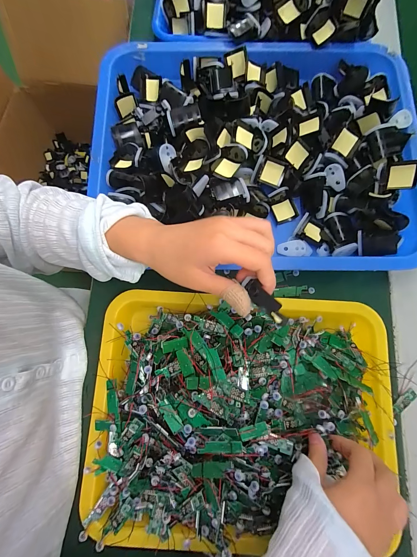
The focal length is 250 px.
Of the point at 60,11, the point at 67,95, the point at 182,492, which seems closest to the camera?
the point at 182,492

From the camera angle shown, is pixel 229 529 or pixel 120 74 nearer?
pixel 229 529

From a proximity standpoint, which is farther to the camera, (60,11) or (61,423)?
(60,11)

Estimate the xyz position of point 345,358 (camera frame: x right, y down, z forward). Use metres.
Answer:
(0.159, 0.094, 0.292)

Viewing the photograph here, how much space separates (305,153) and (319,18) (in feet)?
0.680

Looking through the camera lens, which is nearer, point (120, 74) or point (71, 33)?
point (120, 74)

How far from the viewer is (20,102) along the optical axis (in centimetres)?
90.2

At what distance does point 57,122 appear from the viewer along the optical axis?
0.982 m

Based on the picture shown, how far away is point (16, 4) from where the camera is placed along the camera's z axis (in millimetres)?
730

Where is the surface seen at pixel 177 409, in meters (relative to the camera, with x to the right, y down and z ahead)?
(-0.032, 0.136, 0.255)

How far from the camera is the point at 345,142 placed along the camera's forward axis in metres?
0.346

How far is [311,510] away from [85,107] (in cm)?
120.1

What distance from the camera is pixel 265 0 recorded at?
0.391 metres

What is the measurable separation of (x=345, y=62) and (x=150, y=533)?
2.115 ft

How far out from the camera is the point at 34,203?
0.898 ft

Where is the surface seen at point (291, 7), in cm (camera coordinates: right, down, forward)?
(12.1, -39.4, 39.5)

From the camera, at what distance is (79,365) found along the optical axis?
0.306 metres

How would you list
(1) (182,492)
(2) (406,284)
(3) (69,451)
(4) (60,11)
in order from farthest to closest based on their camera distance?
(4) (60,11), (2) (406,284), (3) (69,451), (1) (182,492)

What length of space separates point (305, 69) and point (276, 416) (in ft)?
1.593

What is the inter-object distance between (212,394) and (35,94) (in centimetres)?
113.4

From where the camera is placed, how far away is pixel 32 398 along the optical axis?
9.40 inches

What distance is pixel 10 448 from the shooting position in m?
0.205

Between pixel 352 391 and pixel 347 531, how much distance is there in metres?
0.151
